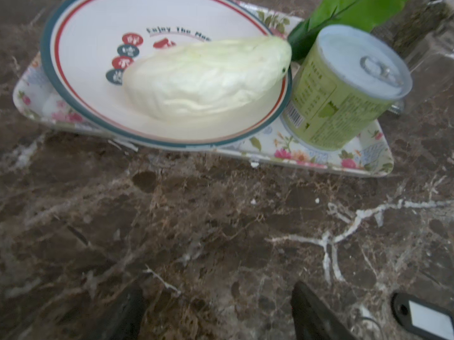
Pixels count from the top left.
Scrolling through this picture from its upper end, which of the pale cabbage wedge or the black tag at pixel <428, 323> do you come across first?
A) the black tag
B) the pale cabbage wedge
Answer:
B) the pale cabbage wedge
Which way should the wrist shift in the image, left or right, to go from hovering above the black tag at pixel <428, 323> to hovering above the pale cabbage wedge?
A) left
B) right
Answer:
A) left
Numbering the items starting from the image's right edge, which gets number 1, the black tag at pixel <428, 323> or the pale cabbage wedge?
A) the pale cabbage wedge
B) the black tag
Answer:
B) the black tag
